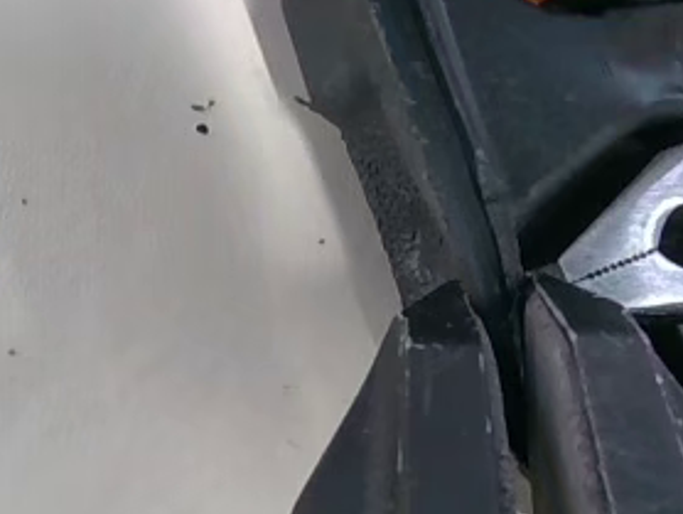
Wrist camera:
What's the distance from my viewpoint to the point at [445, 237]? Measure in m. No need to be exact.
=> That's 0.10 m.
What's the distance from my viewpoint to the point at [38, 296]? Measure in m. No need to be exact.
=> That's 0.12 m.
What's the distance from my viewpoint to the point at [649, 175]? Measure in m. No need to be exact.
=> That's 0.11 m.
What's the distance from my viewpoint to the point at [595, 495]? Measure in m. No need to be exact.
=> That's 0.07 m.
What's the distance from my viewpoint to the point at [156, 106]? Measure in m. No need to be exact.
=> That's 0.12 m.
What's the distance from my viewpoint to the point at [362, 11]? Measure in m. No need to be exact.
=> That's 0.10 m.
